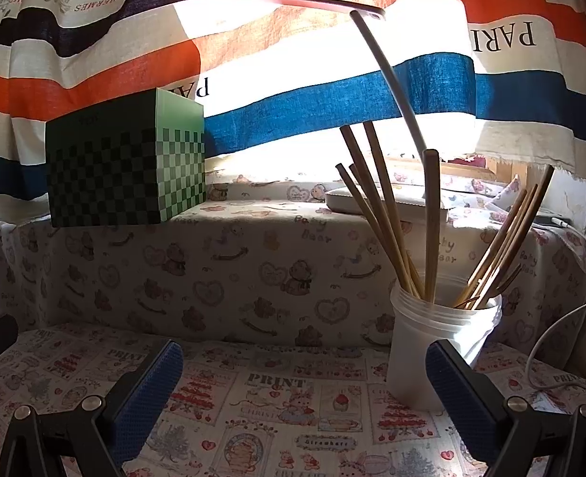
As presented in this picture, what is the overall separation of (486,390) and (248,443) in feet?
0.588

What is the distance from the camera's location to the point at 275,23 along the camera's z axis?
0.327 m

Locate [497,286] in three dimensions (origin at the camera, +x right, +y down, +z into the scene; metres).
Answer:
(0.159, 0.035, 0.184)

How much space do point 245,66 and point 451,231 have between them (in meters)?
0.340

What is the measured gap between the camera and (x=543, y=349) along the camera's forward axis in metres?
0.277

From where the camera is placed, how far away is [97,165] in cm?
24.5

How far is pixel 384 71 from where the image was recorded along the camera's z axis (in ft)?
0.846

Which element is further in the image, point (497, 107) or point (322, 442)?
point (497, 107)

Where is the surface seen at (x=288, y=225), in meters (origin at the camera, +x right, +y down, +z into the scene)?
(-0.004, -0.012, 0.274)

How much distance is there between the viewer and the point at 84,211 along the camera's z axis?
26.1 cm

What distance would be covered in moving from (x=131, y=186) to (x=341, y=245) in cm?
21.2

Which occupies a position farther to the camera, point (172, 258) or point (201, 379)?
point (172, 258)

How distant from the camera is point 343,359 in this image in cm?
27.8

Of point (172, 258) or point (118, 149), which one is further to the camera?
point (172, 258)

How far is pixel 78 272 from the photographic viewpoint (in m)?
0.306

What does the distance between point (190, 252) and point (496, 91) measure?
413mm

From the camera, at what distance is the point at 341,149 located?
1.210 ft

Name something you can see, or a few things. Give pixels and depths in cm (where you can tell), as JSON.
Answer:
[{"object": "white cable", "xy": [579, 309]}, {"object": "jar", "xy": [417, 352], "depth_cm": 19.4}, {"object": "desk", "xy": [305, 448], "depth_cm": 17.0}, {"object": "striped curtain", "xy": [258, 55], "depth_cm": 34.8}]
